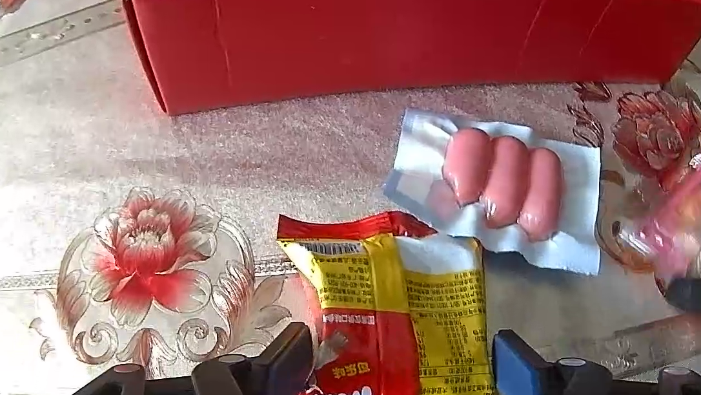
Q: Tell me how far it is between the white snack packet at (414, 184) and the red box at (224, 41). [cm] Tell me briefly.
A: Just about 9.4 centimetres.
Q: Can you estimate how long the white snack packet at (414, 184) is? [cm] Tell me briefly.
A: Best guess, 8.8 centimetres.
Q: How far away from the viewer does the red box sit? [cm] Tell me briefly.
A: About 16.8 centimetres.
